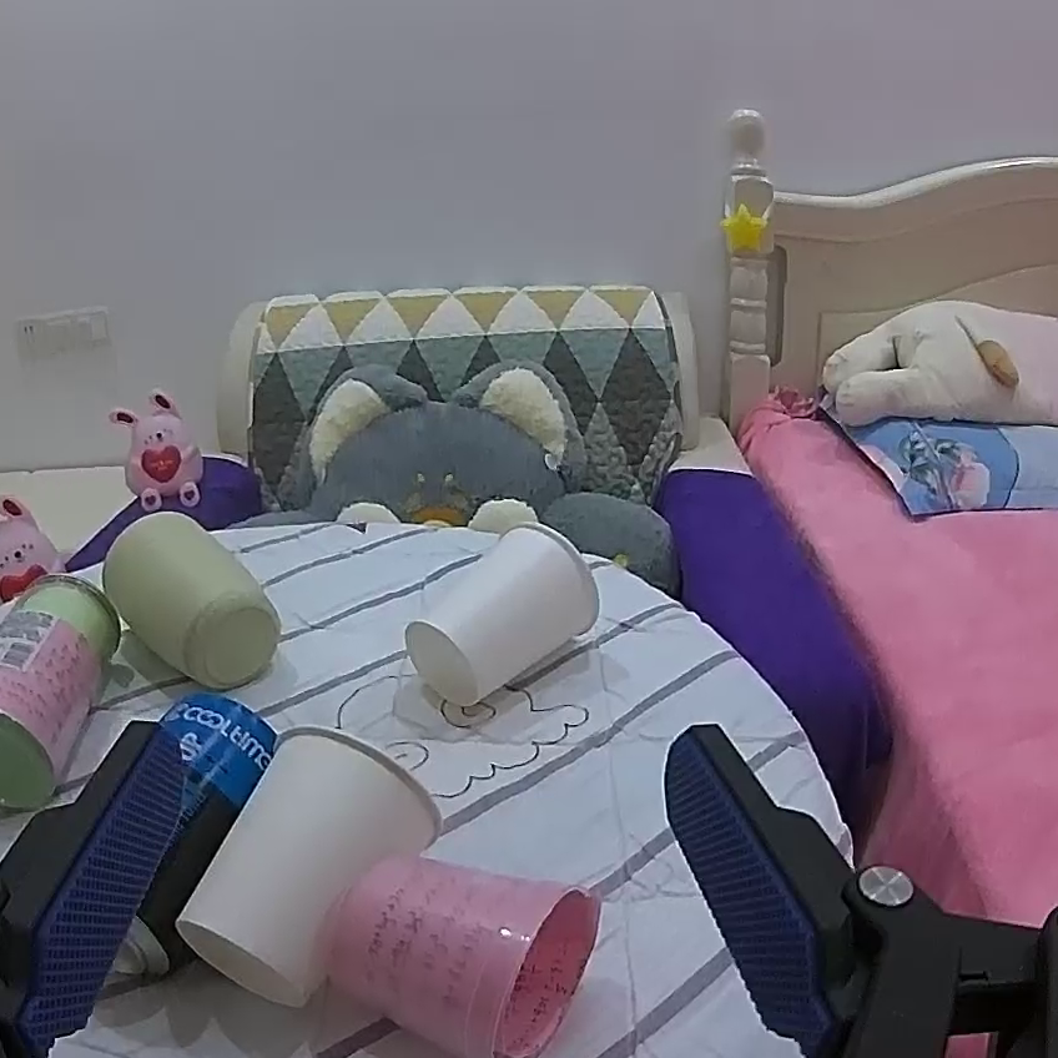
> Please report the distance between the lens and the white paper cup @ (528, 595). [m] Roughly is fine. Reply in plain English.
Looking through the camera, the white paper cup @ (528, 595) is about 0.39 m away.
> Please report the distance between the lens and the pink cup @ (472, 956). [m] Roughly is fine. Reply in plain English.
Looking through the camera, the pink cup @ (472, 956) is about 0.20 m away.
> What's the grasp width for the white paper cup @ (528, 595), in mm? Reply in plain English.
Measured across, the white paper cup @ (528, 595) comes to 61 mm.
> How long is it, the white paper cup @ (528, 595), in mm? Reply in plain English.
The estimated length of the white paper cup @ (528, 595) is 104 mm.
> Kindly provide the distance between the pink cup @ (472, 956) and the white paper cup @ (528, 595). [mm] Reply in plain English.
The pink cup @ (472, 956) and the white paper cup @ (528, 595) are 214 mm apart.
